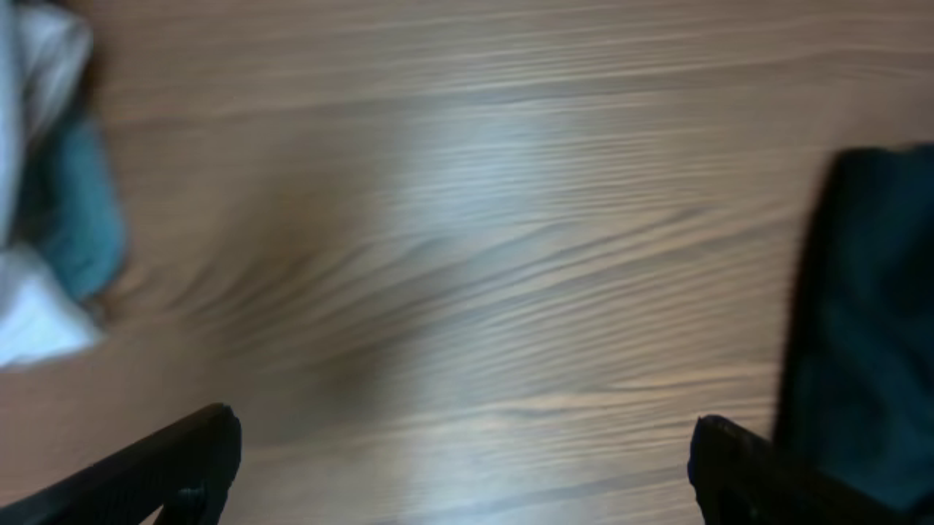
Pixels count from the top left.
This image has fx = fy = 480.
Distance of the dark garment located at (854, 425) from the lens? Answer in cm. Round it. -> 33 cm
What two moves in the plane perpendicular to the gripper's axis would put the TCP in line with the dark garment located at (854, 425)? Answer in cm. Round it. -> Right by 28 cm, down by 18 cm
